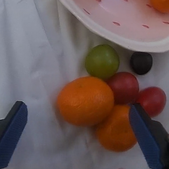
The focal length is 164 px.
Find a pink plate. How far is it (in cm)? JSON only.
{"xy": [130, 16], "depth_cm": 18.3}
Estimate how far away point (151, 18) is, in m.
0.188
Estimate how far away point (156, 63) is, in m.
0.170
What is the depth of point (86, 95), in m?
0.122
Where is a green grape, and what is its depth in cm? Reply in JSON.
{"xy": [102, 60], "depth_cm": 14.2}
